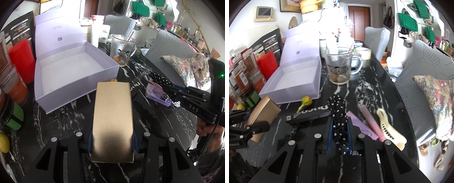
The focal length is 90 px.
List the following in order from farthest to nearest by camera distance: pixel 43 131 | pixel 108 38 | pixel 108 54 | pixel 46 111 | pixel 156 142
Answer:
pixel 108 38 > pixel 108 54 > pixel 46 111 > pixel 43 131 > pixel 156 142

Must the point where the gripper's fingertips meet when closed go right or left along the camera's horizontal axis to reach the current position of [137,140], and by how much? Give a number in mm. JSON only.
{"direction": "right", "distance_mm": 25}

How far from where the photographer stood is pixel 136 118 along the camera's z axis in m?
0.202

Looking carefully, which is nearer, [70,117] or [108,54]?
[70,117]

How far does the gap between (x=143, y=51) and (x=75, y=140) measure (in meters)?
1.979

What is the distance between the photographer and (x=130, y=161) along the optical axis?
0.229 ft

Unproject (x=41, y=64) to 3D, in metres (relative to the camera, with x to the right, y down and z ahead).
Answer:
(-0.281, -0.123, 0.239)

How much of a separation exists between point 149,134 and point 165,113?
0.190 meters

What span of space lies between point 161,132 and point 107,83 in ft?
0.623

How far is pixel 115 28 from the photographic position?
637 millimetres

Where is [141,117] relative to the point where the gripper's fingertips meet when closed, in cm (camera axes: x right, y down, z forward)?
(7.6, 2.1, 7.5)

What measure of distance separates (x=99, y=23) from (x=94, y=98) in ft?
1.622

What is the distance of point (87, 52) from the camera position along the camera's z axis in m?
0.334

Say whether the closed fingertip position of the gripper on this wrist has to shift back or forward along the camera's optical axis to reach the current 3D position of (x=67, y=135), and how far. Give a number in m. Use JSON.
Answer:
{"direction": "forward", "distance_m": 0.020}

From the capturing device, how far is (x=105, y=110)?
0.319 feet

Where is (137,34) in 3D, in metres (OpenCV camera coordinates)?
(0.656, -1.572, 1.761)

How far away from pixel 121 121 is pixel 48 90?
0.752 feet

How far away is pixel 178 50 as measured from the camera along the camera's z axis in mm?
390

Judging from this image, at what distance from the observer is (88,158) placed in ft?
0.433

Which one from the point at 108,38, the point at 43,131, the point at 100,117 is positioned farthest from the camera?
the point at 108,38

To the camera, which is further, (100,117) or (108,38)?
(108,38)

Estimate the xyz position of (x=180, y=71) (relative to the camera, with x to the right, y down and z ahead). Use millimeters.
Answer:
(367, -129, 340)

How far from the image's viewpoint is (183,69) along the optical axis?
1.077 feet

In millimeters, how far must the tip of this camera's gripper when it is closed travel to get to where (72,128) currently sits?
99

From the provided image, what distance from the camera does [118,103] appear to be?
0.102 m

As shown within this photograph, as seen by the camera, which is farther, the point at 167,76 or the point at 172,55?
the point at 167,76

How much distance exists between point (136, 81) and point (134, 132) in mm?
225
